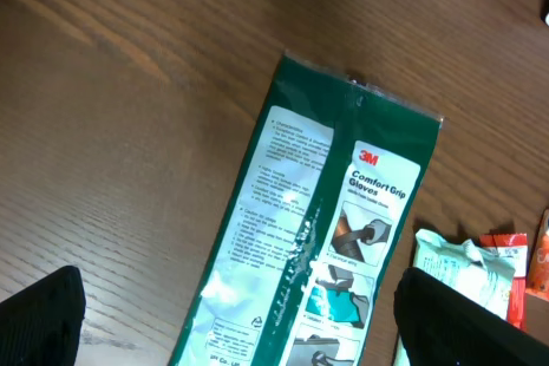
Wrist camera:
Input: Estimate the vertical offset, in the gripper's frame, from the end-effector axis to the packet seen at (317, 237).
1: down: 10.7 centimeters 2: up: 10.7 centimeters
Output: 1
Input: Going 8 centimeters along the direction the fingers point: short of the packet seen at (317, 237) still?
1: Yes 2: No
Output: 1
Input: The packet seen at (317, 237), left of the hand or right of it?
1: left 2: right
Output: 2
